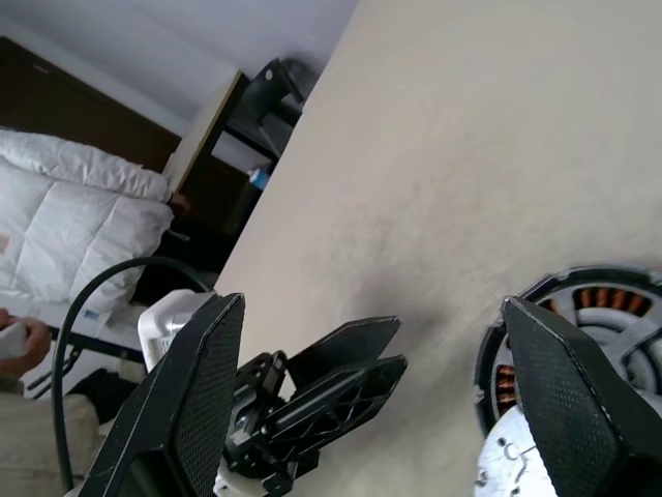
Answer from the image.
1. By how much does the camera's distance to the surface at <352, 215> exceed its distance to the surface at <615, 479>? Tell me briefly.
by 30.5 cm
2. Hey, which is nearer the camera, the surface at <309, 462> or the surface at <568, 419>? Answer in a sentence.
The surface at <568, 419> is nearer.
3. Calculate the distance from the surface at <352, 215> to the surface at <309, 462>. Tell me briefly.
approx 21.8 cm
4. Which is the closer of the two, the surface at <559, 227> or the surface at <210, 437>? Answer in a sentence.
Pretty sure it's the surface at <210, 437>.
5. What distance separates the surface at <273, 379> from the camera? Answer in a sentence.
That's 20.2 cm.
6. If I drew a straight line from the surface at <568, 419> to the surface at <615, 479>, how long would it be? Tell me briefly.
Looks like 1.4 cm.
